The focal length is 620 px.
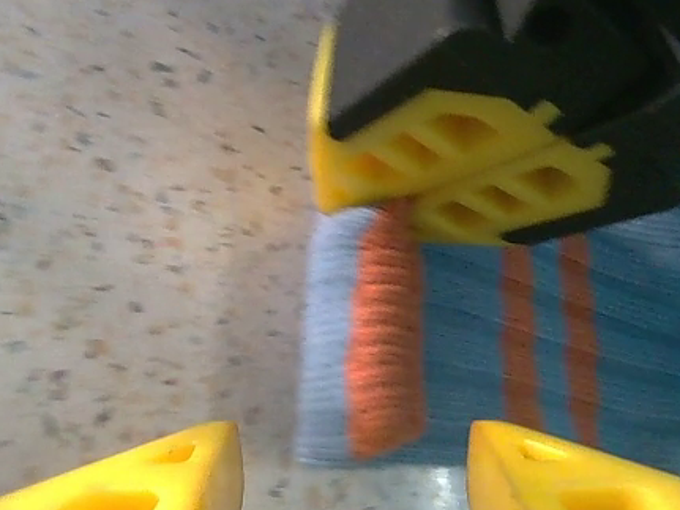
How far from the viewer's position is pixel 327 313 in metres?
0.14

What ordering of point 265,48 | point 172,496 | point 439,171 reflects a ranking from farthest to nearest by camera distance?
point 265,48
point 439,171
point 172,496

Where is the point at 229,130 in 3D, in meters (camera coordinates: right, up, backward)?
(-0.027, 0.031, -0.152)

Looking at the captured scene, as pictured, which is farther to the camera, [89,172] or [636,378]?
[636,378]

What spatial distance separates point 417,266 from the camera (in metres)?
0.14

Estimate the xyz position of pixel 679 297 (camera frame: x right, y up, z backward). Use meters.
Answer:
(0.100, -0.012, -0.180)

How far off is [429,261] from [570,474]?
8.7cm

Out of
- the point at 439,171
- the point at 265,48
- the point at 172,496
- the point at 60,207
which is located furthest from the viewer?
the point at 265,48

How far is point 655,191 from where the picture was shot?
98mm

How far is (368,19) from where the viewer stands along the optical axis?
0.11 metres

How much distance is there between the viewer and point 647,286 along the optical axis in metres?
0.18

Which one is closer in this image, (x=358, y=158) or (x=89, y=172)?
(x=358, y=158)

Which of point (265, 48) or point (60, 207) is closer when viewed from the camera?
point (60, 207)

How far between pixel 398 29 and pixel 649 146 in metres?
0.04

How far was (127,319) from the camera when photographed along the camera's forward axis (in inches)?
5.16

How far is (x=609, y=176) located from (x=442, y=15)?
1.52 inches

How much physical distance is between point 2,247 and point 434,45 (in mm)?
96

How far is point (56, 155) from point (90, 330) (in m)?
0.04

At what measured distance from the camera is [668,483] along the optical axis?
7.1 centimetres

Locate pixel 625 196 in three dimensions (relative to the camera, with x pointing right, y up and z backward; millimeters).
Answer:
(47, 10, -101)

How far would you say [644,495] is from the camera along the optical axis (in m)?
0.07

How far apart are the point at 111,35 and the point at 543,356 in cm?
13.6

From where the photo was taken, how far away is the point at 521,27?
7.7 centimetres
